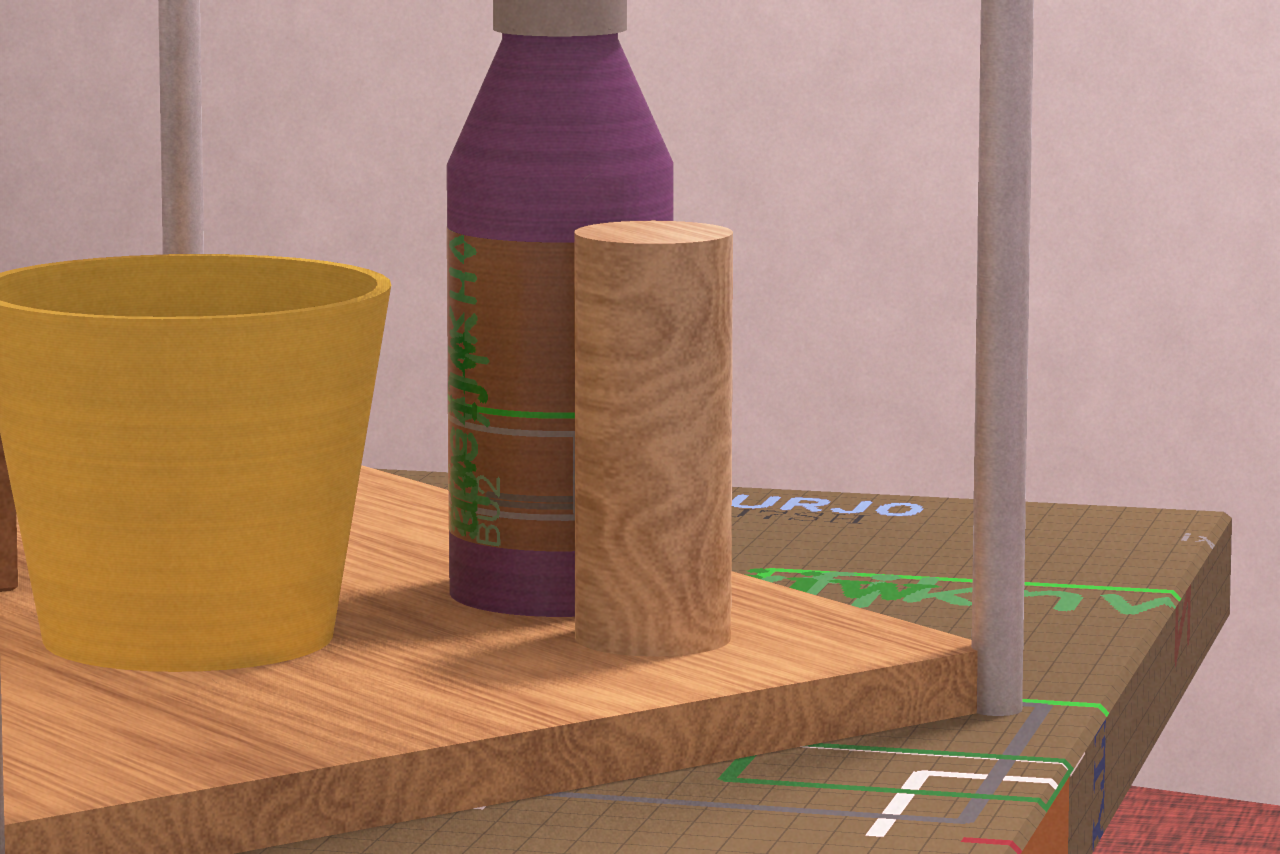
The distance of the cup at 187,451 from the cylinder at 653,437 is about 10 centimeters.
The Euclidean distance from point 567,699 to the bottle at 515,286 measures 11 centimeters.
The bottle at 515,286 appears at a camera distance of 105 centimeters.
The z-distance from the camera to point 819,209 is 347 centimeters.
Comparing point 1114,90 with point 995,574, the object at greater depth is point 1114,90.
